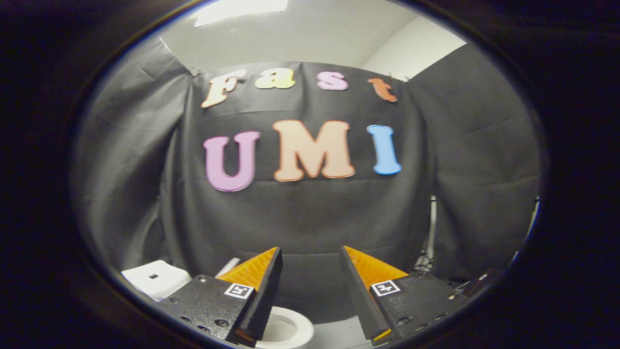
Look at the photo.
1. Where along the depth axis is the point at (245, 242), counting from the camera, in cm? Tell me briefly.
The point at (245, 242) is at a depth of 51.5 centimeters.
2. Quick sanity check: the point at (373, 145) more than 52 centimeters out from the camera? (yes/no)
yes
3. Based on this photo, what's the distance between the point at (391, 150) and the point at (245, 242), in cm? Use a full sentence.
In the real scene, the point at (391, 150) and the point at (245, 242) are separated by 81.4 centimeters, point to point.
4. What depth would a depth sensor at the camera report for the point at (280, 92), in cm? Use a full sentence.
The point at (280, 92) appears at a camera distance of 74.2 centimeters.
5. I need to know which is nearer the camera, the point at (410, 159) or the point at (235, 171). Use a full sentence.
The point at (410, 159) and the point at (235, 171) differ in depth, and the closer of them is the point at (235, 171).
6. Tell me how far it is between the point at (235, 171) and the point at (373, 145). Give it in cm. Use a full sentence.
The distance separating the point at (235, 171) and the point at (373, 145) is roughly 64.7 centimeters.
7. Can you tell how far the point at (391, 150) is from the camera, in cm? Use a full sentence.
From the lens, the point at (391, 150) is about 70.4 centimeters away.
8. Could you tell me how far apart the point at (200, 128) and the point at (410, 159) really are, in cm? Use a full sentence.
The straight-line distance between the point at (200, 128) and the point at (410, 159) is 114.4 centimeters.
